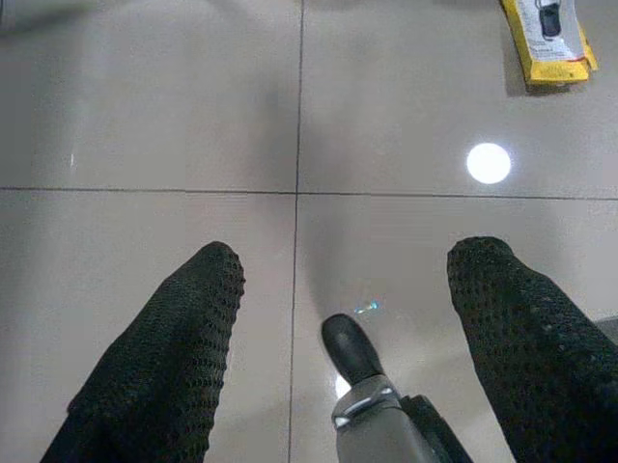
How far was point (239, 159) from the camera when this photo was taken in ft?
2.233

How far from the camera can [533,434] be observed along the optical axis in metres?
0.065

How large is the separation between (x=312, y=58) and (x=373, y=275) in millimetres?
403

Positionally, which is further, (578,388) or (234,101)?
(234,101)

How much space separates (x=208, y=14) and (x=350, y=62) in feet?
0.918

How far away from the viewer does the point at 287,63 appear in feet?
2.307

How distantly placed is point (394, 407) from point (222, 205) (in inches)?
18.23

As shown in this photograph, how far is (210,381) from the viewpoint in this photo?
77 millimetres

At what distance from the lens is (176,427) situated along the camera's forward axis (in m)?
0.063

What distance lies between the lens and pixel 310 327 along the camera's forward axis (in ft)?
2.096

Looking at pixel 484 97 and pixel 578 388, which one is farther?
pixel 484 97

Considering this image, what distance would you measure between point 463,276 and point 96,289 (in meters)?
0.702

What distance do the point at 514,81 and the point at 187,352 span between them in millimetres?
780

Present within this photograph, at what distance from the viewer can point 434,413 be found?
0.996ft

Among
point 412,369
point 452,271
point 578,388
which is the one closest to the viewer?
point 578,388

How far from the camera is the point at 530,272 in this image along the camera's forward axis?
0.254 feet

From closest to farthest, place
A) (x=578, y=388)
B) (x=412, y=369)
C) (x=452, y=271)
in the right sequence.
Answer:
(x=578, y=388) < (x=452, y=271) < (x=412, y=369)

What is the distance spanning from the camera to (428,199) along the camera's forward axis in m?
0.661

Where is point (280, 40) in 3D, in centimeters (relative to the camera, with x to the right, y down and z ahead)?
(-5.4, -35.0, 71.0)

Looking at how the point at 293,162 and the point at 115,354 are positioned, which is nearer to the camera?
the point at 115,354

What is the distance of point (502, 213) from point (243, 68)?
52.0 cm

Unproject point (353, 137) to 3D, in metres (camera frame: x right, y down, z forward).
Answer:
(0.076, -0.165, 0.680)

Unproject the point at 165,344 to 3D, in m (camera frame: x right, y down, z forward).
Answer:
(-0.023, 0.018, 0.062)
